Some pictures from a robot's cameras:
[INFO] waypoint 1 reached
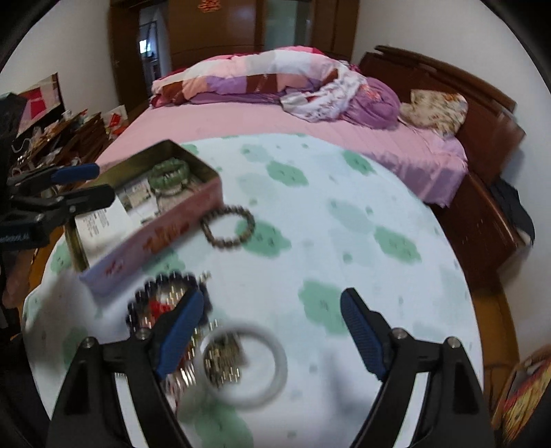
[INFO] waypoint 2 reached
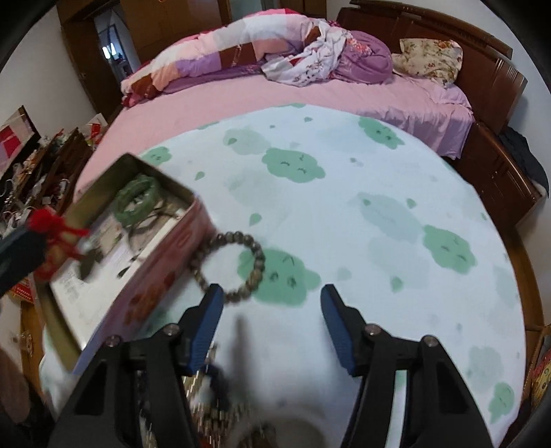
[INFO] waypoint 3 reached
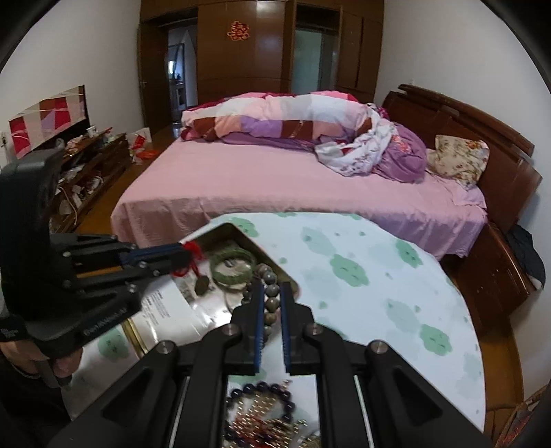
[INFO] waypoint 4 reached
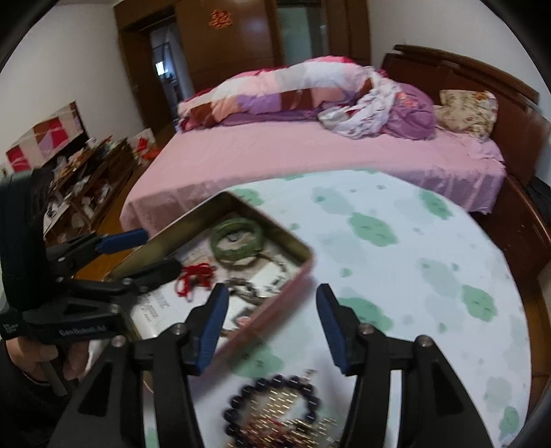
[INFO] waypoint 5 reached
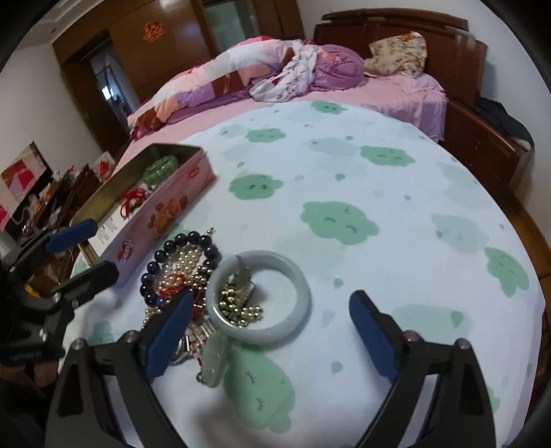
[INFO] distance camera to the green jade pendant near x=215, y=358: 126 millimetres
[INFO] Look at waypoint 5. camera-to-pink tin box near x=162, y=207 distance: 211 millimetres
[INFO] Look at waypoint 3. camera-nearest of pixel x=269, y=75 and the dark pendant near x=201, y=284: the dark pendant near x=201, y=284
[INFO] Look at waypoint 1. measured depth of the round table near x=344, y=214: 250 millimetres
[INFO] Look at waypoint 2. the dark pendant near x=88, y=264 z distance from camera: 166 millimetres
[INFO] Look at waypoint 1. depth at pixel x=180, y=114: 842 millimetres
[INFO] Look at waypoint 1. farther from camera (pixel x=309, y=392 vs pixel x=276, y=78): pixel x=276, y=78
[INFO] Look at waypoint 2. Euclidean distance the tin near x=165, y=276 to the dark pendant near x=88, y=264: 118 millimetres
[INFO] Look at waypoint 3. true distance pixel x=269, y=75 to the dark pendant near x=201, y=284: 2999 millimetres
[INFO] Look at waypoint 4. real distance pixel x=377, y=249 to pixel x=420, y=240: 67 millimetres
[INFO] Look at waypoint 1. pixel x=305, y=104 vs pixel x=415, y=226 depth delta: 545 millimetres
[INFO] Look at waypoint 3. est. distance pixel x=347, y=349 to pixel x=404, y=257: 314 millimetres
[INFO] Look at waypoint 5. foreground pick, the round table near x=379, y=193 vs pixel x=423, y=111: the round table near x=379, y=193
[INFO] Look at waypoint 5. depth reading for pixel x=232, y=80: 828 millimetres
